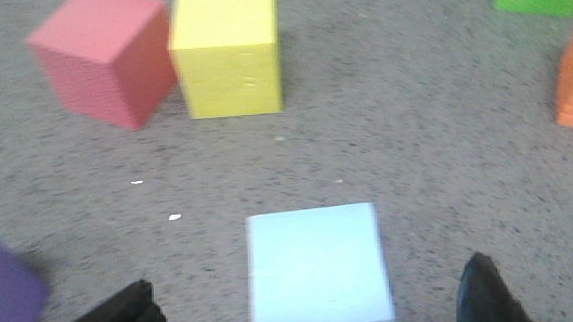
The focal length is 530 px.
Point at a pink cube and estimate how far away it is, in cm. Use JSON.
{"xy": [99, 49], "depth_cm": 31.7}
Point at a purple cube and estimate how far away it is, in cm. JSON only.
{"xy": [10, 294], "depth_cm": 26.3}
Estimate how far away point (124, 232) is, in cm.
31.6
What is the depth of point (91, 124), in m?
0.36
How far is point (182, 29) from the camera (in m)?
0.32
